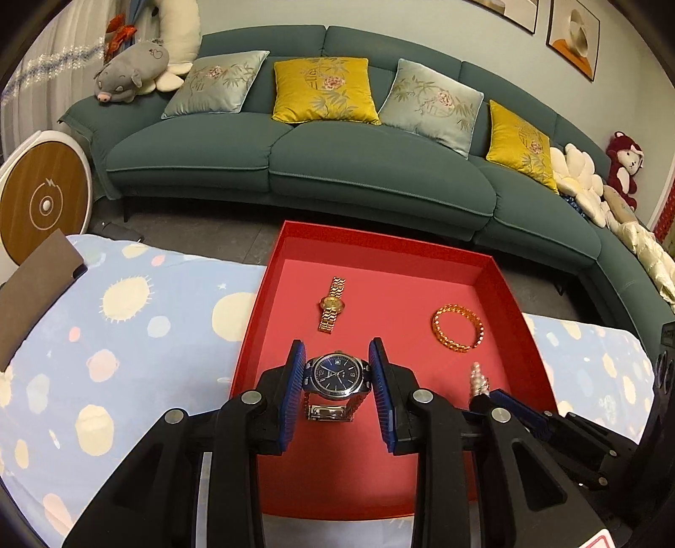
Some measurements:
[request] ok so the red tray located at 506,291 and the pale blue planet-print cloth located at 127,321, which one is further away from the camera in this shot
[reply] the red tray
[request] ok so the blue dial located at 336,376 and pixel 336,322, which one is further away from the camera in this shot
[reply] pixel 336,322
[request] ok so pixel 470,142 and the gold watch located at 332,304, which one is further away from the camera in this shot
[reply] pixel 470,142
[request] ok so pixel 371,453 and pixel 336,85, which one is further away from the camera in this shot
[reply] pixel 336,85
